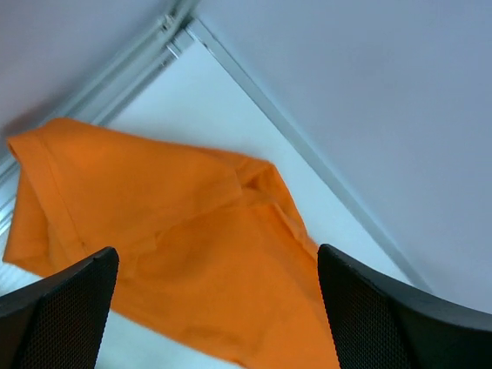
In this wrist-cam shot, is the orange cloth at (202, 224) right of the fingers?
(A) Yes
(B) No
B
